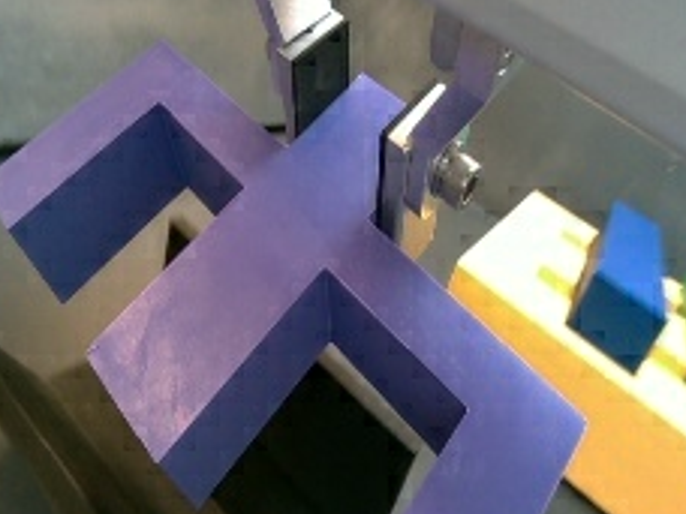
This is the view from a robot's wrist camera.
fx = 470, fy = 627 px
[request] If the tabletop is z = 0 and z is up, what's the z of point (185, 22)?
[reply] roughly 0.056 m
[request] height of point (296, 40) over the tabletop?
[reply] roughly 0.121 m
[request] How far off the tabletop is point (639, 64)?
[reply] roughly 0.144 m
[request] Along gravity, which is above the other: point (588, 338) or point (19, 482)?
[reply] point (588, 338)
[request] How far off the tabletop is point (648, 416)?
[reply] roughly 0.049 m
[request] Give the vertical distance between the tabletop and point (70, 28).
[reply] roughly 0.047 m
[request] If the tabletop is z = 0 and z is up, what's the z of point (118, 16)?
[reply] roughly 0.054 m
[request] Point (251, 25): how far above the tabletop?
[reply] roughly 0.060 m
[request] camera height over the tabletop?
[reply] roughly 0.142 m
